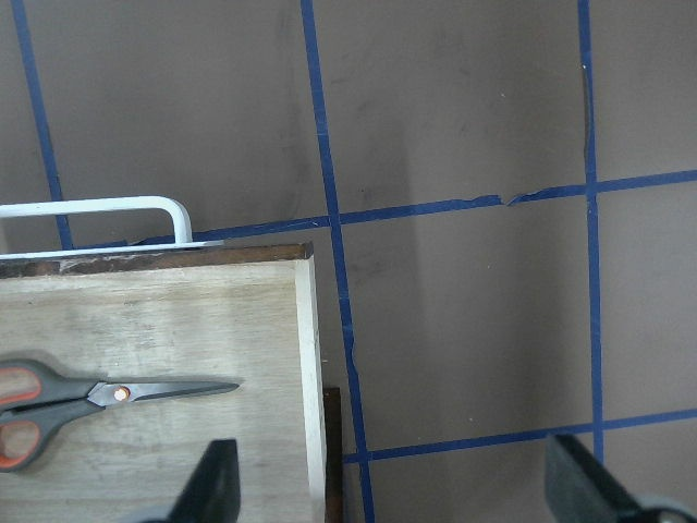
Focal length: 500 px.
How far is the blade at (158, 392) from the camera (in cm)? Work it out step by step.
True size ~ 9.2 cm
Opposite edges: (89, 394), (224, 392)
Apparent size = sqrt((224 - 89)**2 + (394 - 392)**2) = 135 px
Distance from the camera = focal length * true size / apparent size = 500 * 9.2 / 135 = 34.1 cm
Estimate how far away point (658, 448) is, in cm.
51.3
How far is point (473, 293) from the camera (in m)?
0.48
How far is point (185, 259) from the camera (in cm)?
28.4
